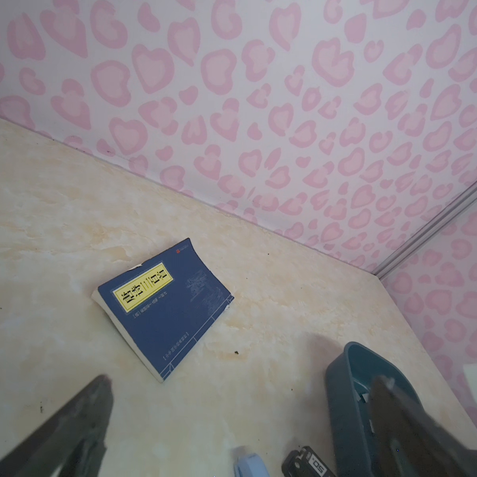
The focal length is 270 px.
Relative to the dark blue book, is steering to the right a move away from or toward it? away from
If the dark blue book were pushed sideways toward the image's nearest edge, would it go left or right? left
